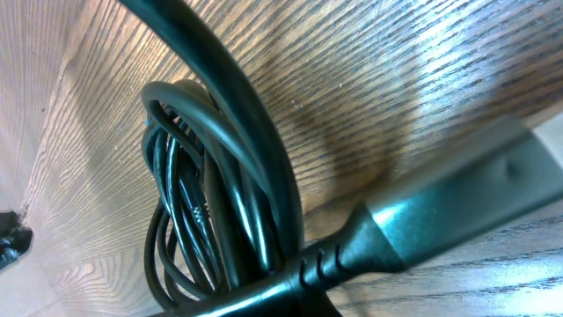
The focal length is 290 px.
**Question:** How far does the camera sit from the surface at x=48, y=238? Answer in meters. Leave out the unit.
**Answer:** 0.522

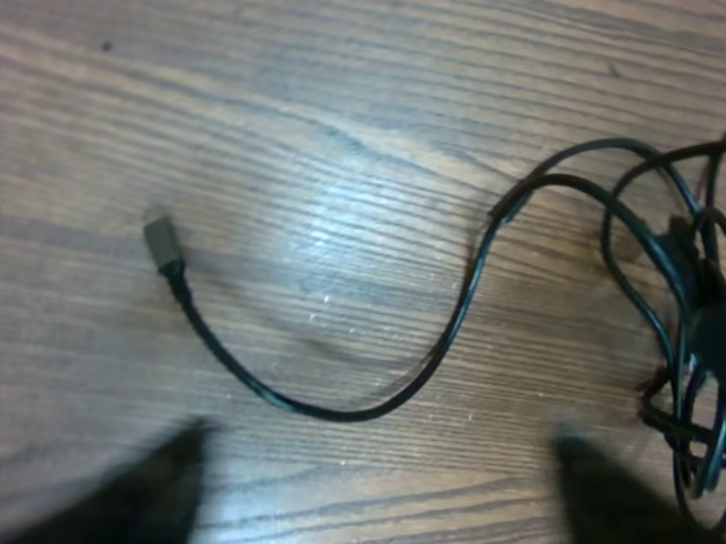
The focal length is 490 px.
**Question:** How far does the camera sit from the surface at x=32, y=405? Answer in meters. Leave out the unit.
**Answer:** 0.207

